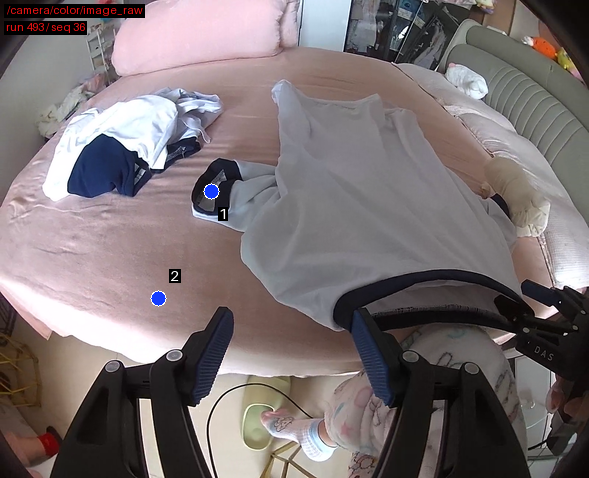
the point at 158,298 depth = 18.0 cm
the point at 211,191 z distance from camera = 23.4 cm
